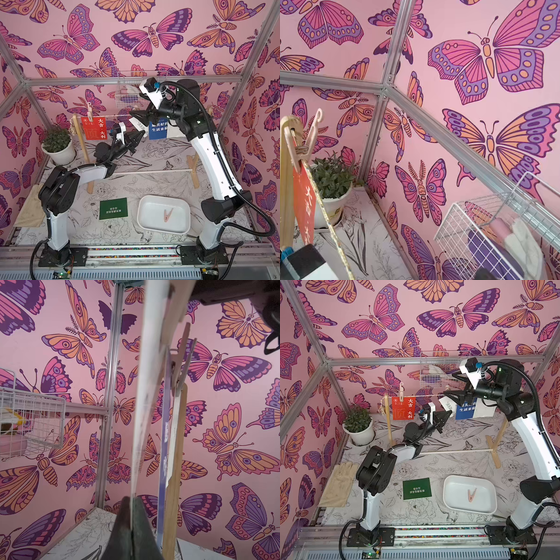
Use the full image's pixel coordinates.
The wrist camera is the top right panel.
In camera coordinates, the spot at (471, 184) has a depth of 0.54 meters.
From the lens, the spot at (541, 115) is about 0.44 meters away.
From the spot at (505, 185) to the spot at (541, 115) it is 0.13 meters.
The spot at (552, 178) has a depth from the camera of 0.42 meters.
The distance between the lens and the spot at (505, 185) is 0.43 meters.
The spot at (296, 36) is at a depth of 0.56 meters.
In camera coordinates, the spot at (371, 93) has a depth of 0.75 meters.
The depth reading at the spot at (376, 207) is 0.83 meters.
